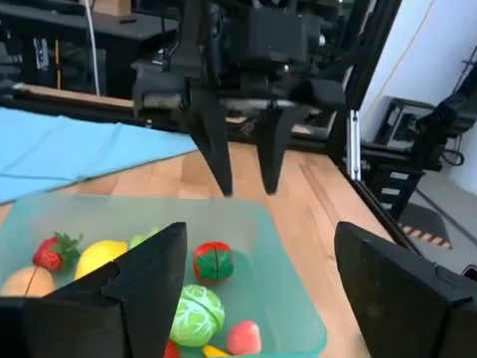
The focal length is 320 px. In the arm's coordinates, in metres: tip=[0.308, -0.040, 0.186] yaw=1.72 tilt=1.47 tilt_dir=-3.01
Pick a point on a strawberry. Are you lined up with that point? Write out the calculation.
Strawberry: pixel (54, 253)
Going straight down, the gripper lands: below the picture
Gap right in the picture: about -0.147 m
Gap up in the picture: about 0.155 m
Picture right, in the arm's axes = (cos(yaw), sin(yaw)) = (cos(1.72), sin(1.72)) = (-0.149, 0.989)
Picture up, in the arm's axes = (-sin(yaw), cos(yaw)) = (-0.989, -0.149)
Move = gap right * picture right + gap up * picture up = -0.147 * (-0.149, 0.989) + 0.155 * (-0.989, -0.149) = (-0.131, -0.168) m
Target = tip + move = (0.308, -0.040) + (-0.131, -0.168) = (0.177, -0.208) m
Distance to move = sqrt((-0.131)^2 + (-0.168)^2) = 0.213 m
Lined up (within 0.02 m)? 0.213 >= 0.02, so no
